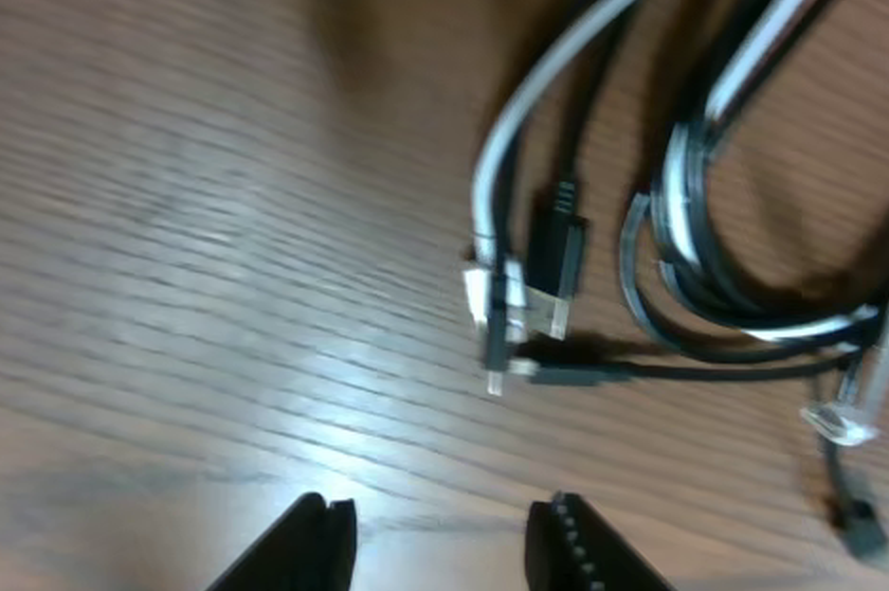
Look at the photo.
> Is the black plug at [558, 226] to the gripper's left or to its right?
From what I can see, right.
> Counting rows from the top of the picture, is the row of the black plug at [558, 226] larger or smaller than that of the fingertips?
The row number is smaller for the black plug at [558, 226].
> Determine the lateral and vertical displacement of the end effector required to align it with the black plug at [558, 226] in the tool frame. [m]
It's 0.030 metres to the right and 0.023 metres up in the gripper's frame.
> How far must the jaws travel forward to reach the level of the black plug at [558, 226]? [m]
The black plug at [558, 226] is 0.079 metres ahead.
